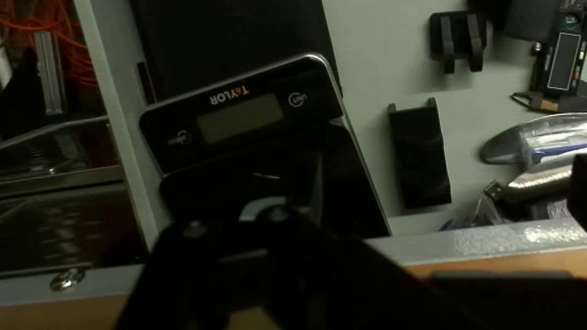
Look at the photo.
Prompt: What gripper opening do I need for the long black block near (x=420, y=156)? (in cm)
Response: 3.9 centimetres wide.

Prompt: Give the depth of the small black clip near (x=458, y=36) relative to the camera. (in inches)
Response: Roughly 13.1 inches.

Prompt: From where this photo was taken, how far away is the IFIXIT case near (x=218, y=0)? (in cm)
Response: Close to 32.8 centimetres.

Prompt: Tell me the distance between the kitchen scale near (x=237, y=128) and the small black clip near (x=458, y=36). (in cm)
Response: They're about 17.5 centimetres apart.

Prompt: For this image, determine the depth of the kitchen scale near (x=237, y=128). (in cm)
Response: Its depth is about 34.4 centimetres.

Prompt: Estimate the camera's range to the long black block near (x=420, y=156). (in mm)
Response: Approximately 352 millimetres.

